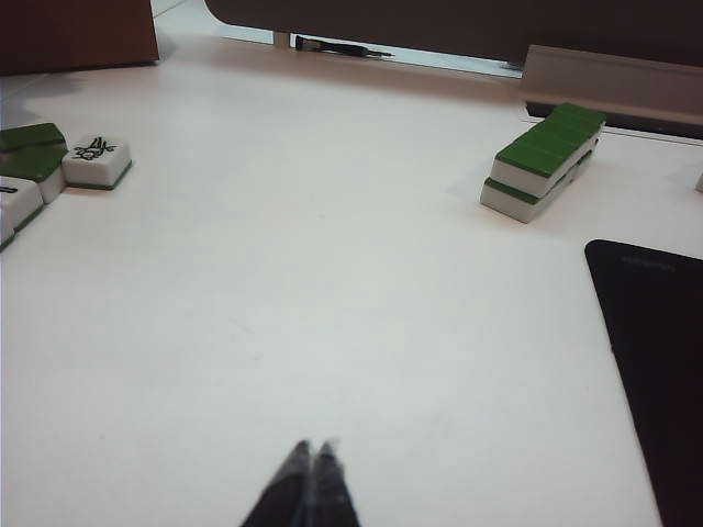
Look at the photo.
the spot at pixel x=348, y=298 depth from viewpoint:
30.5 cm
the spot at pixel x=558, y=332 depth from viewpoint:
29.9 cm
sensor-to-spot at pixel x=549, y=480 distance:
22.3 cm
